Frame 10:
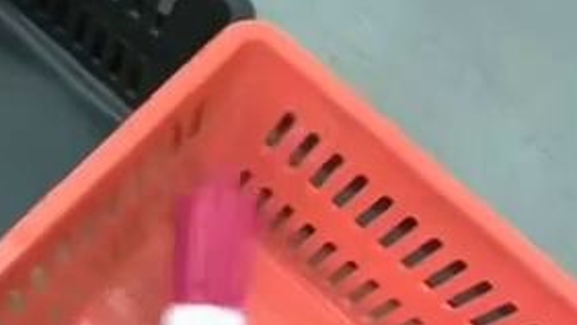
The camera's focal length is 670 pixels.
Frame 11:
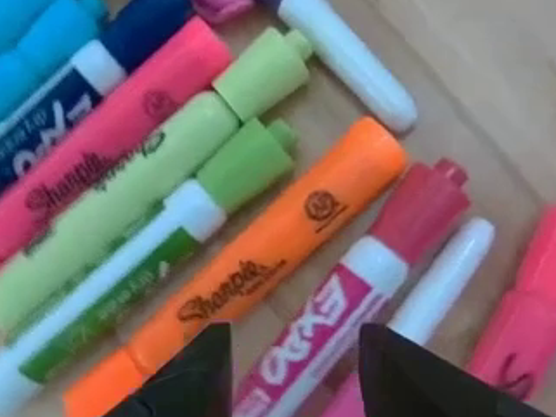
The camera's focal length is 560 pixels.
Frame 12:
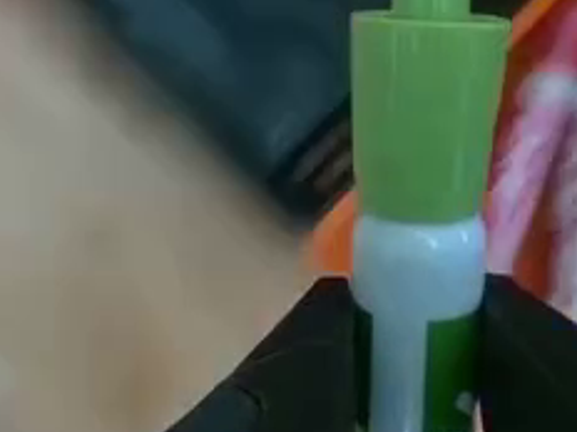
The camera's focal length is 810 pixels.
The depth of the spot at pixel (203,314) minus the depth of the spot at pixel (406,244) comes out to 162 mm.
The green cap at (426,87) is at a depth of 86 mm.
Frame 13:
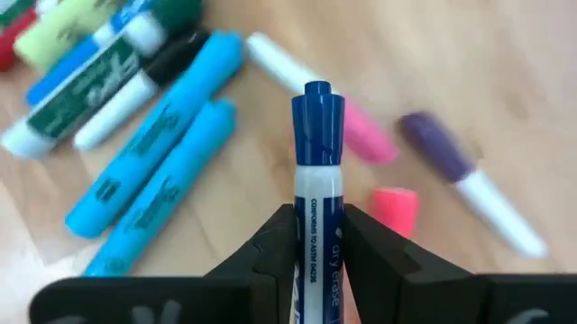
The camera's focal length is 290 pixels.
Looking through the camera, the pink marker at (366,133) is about 136 mm away.
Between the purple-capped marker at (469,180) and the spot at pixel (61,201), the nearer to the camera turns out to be the purple-capped marker at (469,180).
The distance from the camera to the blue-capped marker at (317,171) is 92 mm.
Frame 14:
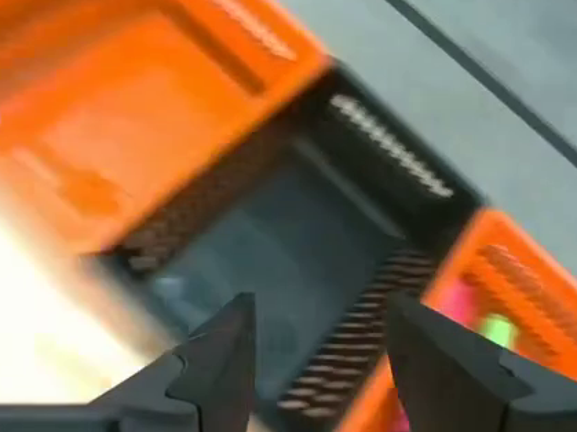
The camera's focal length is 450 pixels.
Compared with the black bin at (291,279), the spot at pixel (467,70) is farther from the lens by 1451 mm.
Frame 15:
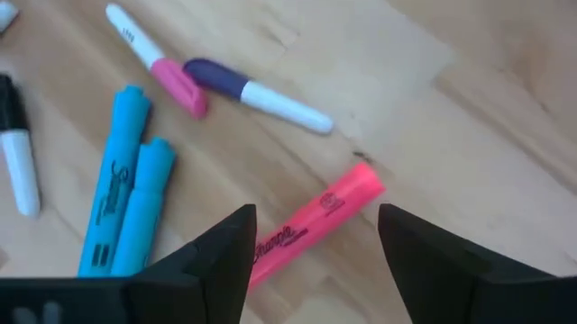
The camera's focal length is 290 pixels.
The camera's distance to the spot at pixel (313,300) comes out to 155 mm.
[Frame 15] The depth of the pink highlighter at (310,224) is 142 mm.
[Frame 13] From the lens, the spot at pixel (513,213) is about 136 mm away.
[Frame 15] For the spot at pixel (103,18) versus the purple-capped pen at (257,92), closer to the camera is the purple-capped pen at (257,92).
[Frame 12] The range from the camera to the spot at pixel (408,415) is 91 mm.
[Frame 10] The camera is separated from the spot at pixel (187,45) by 161 mm.
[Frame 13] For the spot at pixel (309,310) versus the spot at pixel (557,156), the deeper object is the spot at pixel (557,156).
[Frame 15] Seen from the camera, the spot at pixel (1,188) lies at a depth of 184 mm.
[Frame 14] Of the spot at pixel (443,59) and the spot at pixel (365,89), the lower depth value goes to the spot at pixel (365,89).
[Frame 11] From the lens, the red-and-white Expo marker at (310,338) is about 147 mm away.
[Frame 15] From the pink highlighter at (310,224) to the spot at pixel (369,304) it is 55 mm.
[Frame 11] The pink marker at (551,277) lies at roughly 144 mm from the camera.
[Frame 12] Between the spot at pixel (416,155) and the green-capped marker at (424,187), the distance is 4 mm.
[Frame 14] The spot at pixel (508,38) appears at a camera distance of 1840 mm.
